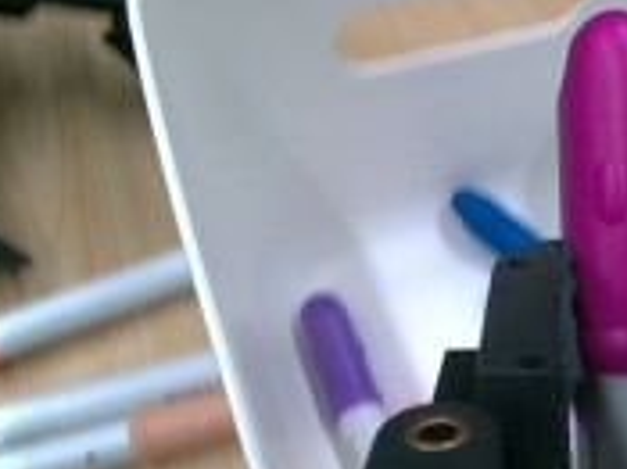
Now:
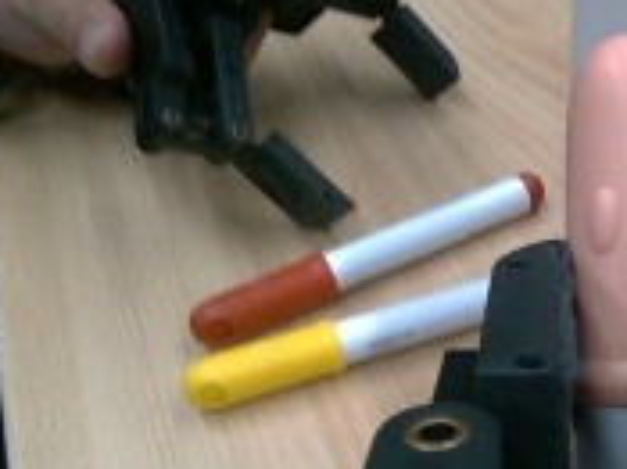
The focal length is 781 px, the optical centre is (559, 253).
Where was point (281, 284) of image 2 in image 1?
out of view
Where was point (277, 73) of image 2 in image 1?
[14, 52]
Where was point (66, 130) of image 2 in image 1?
out of view
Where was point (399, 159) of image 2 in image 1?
[123, 185]
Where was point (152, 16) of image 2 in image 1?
out of view
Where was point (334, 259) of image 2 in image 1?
out of view
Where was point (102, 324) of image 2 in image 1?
out of view
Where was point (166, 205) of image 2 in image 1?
out of view
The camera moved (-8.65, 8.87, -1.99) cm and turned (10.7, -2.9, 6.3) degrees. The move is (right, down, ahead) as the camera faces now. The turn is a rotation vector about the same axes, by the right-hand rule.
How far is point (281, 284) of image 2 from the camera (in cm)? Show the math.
Same point in image 1: out of view, so can't triangulate
Estimated depth ≈ 25.7 cm
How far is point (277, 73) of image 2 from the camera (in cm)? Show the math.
Same point in image 1: (14, 52)
Lens distortion: too large to triangulate
Estimated depth ≈ 37.0 cm
